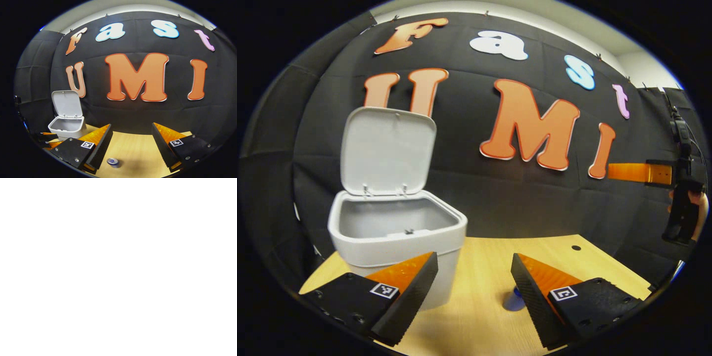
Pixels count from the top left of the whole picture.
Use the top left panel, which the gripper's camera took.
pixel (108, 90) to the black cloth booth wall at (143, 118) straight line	311mm
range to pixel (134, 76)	432mm
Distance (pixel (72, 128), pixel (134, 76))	521mm
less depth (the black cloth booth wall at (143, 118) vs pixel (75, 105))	pixel (75, 105)
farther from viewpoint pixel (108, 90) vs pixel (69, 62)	pixel (69, 62)
